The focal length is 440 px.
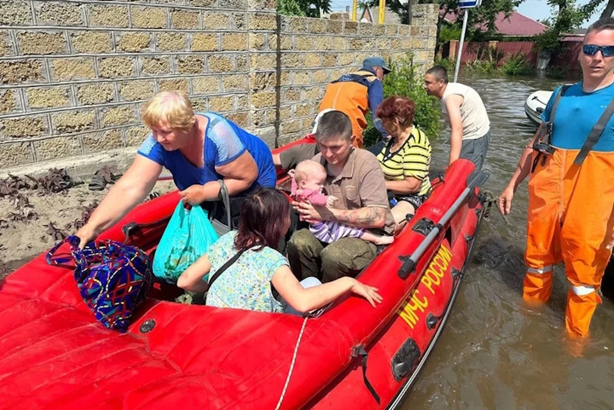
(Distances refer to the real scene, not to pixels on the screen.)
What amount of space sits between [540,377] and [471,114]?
8.36ft

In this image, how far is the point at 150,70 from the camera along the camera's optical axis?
5.32 meters

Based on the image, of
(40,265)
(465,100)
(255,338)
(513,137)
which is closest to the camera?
(255,338)

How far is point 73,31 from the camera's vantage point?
463 centimetres

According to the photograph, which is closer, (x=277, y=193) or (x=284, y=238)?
(x=277, y=193)

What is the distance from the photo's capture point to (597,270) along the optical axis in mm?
3012

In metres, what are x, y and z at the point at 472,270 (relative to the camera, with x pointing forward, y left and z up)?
(4.41, -1.67, -0.67)

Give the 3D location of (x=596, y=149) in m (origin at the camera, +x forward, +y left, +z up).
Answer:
(2.77, -1.84, 0.35)

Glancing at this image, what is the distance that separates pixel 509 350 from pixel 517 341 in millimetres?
133

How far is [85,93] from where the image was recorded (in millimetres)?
4875

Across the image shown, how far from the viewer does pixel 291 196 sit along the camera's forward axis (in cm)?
300

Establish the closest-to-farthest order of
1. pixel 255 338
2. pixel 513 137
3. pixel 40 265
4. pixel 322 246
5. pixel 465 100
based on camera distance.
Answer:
pixel 255 338
pixel 40 265
pixel 322 246
pixel 465 100
pixel 513 137

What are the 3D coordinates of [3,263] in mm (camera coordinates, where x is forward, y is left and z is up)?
(3748, 2610, -506)

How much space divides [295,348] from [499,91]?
1779 centimetres

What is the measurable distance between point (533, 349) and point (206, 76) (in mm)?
4887

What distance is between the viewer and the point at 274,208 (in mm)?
2033

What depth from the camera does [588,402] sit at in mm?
2816

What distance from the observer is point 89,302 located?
2145 mm

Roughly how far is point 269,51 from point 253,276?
5008mm

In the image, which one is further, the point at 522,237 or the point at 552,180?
the point at 522,237

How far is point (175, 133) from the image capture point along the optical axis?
7.50ft

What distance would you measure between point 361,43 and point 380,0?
2.99m

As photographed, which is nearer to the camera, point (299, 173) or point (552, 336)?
point (299, 173)
